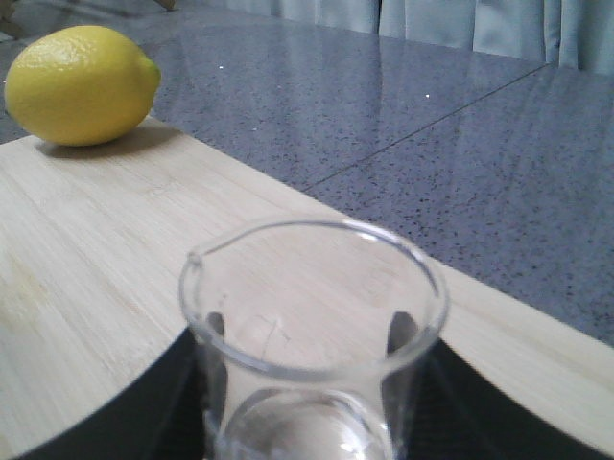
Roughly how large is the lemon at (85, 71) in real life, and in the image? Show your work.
Actual size ≈ 6.9 cm
Opposite edges: (61, 144), (100, 27)
Size in pixels = sqrt((100 - 61)^2 + (144 - 27)^2) = 123 px
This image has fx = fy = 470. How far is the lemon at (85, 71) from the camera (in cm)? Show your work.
Depth = focal length * actual size / size in pixels = 470 * 6.9 / 123 = 26.4 cm
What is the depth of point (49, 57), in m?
0.253
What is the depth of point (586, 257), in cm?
20.6
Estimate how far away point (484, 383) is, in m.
0.084
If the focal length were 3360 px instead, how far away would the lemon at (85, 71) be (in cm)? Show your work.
Depth = focal length * actual size / size in pixels = 3360 * 6.9 / 123 = 188.5 cm
